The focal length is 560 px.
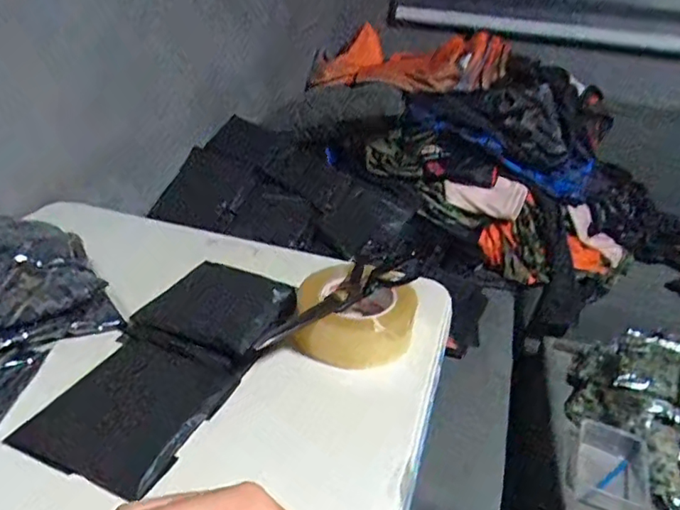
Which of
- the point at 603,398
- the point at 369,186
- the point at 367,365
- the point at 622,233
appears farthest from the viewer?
the point at 622,233

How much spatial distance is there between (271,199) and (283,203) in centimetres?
2.8

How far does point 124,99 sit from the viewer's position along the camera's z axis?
3.793ft

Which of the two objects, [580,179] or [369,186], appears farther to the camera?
[580,179]

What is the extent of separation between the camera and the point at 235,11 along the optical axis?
1.316 metres

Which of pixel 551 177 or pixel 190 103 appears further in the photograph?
pixel 551 177

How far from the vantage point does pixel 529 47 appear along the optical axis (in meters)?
1.738

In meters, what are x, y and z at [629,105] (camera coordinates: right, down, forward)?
(0.996, -0.514, 1.922)

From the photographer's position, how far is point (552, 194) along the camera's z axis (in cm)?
145.4

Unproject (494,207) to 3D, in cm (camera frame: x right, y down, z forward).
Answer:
(39.0, -12.1, 140.9)

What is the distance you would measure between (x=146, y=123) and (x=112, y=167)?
0.116 m

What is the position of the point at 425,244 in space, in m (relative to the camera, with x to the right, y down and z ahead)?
(0.200, -0.024, 1.299)

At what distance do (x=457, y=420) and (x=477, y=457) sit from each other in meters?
0.071

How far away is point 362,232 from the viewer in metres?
1.335

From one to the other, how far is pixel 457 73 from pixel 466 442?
108.0cm

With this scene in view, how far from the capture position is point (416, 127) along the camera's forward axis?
5.031 feet

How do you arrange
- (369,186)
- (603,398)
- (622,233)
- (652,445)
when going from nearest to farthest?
(652,445) → (603,398) → (369,186) → (622,233)

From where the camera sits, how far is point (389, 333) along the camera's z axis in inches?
23.14

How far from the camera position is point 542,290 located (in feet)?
4.494

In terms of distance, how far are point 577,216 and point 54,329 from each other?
50.92 inches

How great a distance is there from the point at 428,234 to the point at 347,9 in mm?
800

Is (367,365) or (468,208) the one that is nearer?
(367,365)

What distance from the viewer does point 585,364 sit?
125.6cm
